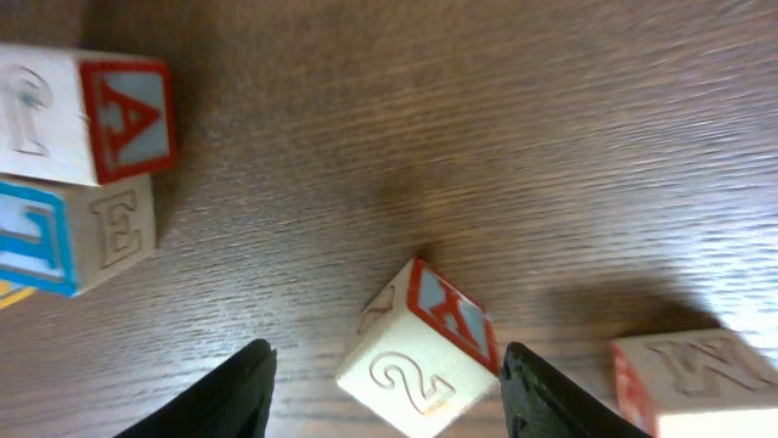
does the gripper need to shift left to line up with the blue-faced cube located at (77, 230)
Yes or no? yes
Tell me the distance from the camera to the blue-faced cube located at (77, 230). About 0.103 meters from the camera.
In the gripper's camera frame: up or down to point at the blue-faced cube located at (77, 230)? Up.
